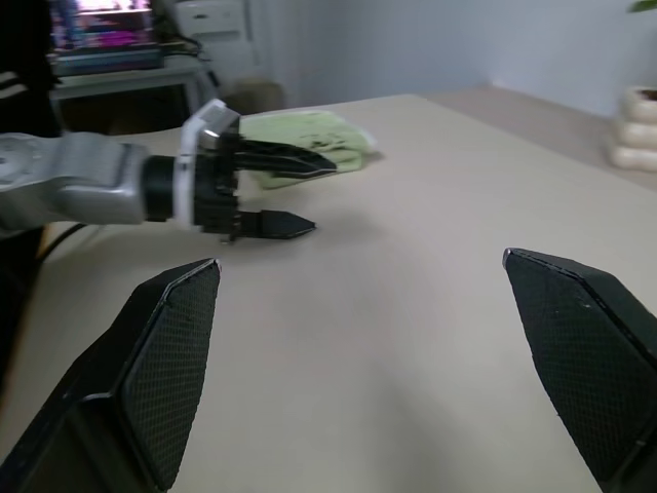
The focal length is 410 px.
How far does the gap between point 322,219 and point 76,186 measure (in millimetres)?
198

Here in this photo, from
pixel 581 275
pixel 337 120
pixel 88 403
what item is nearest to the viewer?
pixel 88 403

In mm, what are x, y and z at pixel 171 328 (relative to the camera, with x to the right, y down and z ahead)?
(-27, 14, 71)

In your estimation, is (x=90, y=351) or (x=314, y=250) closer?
(x=90, y=351)

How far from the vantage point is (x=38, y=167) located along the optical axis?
0.872 ft

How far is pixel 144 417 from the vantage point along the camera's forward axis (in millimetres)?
61

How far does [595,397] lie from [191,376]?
0.240 feet

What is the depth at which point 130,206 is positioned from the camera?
284mm

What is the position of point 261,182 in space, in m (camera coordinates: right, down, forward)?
(-0.071, -0.071, 0.453)

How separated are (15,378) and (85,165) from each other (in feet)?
0.47

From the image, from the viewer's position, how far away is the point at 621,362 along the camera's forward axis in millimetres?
62

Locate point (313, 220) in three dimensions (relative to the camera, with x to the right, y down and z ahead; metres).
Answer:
(-0.010, -0.024, 0.376)

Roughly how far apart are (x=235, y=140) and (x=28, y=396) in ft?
0.68

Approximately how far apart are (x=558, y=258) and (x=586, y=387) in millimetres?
28

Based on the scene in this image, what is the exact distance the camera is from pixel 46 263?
349 millimetres

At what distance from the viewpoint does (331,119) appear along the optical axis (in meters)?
0.62

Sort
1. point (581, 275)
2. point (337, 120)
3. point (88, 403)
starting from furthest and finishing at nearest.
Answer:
point (337, 120)
point (581, 275)
point (88, 403)

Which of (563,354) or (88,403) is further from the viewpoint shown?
(563,354)

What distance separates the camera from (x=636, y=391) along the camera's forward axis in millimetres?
60

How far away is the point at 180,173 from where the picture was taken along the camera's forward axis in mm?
285

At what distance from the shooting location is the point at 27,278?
0.33m

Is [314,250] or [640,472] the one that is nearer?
[640,472]

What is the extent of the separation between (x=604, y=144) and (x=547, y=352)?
1.934 ft
